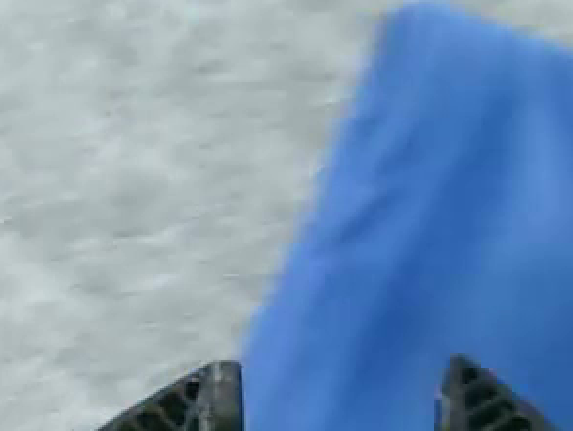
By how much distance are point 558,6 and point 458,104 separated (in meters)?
0.029

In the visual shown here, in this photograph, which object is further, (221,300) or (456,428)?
(221,300)

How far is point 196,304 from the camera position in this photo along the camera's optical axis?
0.184 m

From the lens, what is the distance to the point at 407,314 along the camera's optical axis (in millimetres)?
183

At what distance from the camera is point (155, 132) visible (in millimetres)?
182

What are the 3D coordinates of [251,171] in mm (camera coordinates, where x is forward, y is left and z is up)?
(183, 7, 9)

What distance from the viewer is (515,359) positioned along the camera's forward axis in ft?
0.602

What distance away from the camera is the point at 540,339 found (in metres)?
0.183

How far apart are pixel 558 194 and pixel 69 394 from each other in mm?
108

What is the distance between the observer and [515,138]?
0.593 ft

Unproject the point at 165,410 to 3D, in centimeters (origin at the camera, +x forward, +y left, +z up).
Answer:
(11.6, 1.6, -2.6)

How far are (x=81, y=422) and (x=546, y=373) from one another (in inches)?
3.81

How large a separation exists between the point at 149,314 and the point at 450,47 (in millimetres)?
82

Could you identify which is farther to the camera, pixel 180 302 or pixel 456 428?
pixel 180 302

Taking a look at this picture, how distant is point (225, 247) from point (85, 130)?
0.037 m

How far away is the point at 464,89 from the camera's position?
18.0 centimetres

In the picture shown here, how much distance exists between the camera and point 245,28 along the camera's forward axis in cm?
18.2

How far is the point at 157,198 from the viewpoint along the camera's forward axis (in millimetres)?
182

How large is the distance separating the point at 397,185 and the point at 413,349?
0.112 feet

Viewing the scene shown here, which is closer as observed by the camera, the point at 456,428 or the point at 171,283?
the point at 456,428

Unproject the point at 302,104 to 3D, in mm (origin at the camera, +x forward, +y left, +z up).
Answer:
(183, -3, 23)
